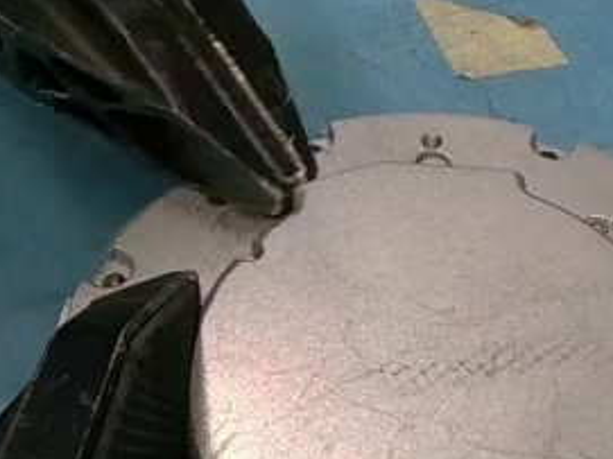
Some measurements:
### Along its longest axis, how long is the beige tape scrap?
Approximately 30 millimeters.

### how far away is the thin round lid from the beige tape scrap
Roughly 120 millimeters.

